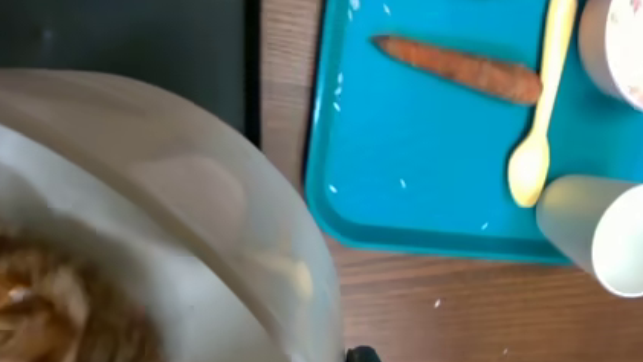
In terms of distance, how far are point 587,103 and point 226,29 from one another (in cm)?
27.5

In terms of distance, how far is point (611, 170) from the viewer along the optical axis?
39.3cm

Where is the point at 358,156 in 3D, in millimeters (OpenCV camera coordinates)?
(27, -17, 358)

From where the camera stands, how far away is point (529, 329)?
415 mm

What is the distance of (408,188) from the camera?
14.54 inches

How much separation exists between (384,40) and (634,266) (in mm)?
230

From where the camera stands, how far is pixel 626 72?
0.364 m

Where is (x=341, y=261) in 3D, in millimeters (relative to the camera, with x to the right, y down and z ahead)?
(16, 62, 376)

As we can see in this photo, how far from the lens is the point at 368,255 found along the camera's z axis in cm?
37.9

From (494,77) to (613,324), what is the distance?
0.261 m

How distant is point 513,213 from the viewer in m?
0.387

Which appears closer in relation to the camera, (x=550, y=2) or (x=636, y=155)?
(x=550, y=2)

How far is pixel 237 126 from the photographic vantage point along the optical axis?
0.341m

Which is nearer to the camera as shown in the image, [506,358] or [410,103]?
[410,103]

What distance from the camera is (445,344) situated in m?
0.406

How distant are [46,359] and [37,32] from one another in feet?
0.873

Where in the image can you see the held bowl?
[158, 205]

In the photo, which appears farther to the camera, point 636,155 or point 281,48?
point 636,155
